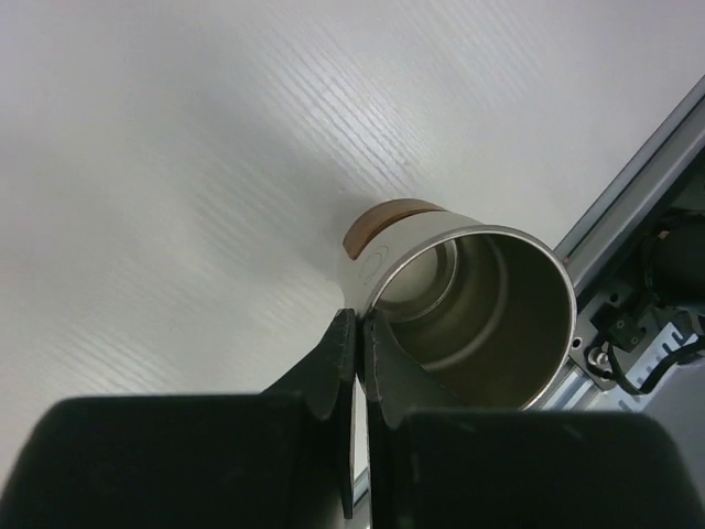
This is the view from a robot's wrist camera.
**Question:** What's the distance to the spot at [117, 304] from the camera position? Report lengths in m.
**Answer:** about 0.207 m

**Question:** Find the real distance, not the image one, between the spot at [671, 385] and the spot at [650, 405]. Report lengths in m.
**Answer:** about 0.023 m

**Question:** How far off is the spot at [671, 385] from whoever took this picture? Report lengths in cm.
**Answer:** about 33.4 cm

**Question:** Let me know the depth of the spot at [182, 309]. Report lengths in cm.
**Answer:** about 21.7 cm

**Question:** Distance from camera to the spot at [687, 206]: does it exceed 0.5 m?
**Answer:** nope

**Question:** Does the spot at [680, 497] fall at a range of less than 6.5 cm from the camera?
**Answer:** yep

